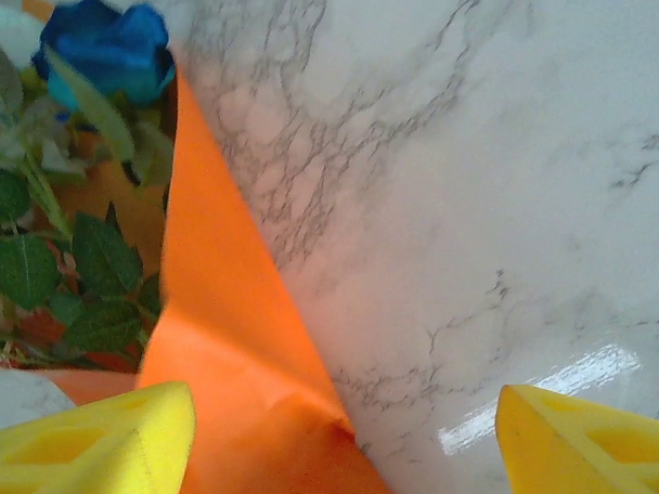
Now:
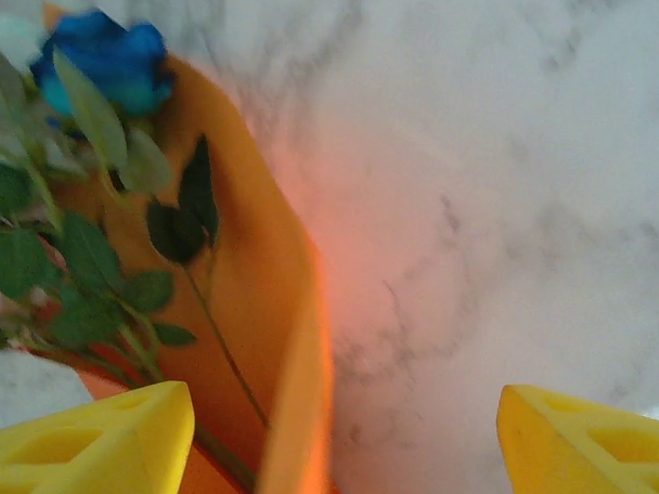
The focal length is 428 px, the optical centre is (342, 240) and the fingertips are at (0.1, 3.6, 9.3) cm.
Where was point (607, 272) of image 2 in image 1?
[622, 348]
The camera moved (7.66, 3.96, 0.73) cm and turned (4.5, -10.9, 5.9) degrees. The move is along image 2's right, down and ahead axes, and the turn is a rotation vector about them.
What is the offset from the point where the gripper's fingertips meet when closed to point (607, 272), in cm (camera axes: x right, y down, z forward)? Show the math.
In image 1: (622, 348)
Lens distortion: small
Without the rotation = (622, 348) rotated by (-4.5, 10.9, -5.9) degrees = (780, 366)
Parallax in x = 780 - 607 = 173 px
Pixels from centre = 780 - 342 = 438 px
Depth = (focal length · move right - pixels from centre · move ahead) / parallax = (428 · 7.66 - 438 · 0.73) / 173 = (3278.48 - 319.74) / 173 = 2958.74 / 173 = 17.1 cm
Right of the camera = (x - centre x) · depth / focal length = (607 - 342) · 17.1 / 428 = 10.6 cm
Down from the camera = (y - centre y) · depth / focal length = (272 - 240) · 17.1 / 428 = 1.3 cm
From the fingertips = (right, down, depth) - fingertips = (10.6, 1.3, 17.1) - (0.1, 3.6, 9.3) = (10.5, -2.3, 7.8) cm
Would the fingertips close on that exact spot? no
